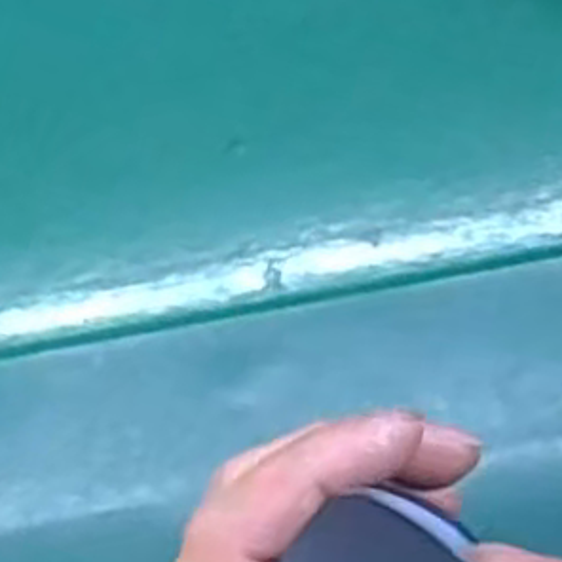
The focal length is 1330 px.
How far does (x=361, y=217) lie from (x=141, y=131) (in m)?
0.074

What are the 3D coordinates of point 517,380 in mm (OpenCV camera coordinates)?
(67, 28, 379)

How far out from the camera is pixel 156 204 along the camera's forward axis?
16.08 inches

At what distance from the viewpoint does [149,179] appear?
41.1 cm

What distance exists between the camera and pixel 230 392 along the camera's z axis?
1.209 ft

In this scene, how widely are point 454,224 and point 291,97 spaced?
0.065 meters

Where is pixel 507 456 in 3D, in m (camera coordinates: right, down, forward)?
(0.063, 0.049, 0.371)

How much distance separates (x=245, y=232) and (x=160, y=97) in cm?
5.3

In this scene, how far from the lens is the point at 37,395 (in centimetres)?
37.3

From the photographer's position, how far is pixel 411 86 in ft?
1.385

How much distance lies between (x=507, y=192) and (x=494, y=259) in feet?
0.078

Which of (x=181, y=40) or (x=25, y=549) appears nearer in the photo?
(x=25, y=549)

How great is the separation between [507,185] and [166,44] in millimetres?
117

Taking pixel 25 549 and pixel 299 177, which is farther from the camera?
pixel 299 177

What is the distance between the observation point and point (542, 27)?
42.9cm

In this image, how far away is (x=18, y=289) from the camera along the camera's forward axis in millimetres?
397

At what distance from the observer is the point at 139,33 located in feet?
1.398

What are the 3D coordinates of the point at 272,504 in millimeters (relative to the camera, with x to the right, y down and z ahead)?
(-2, 42, 252)

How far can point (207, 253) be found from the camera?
402 millimetres

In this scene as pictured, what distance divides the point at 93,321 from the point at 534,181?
0.141 m
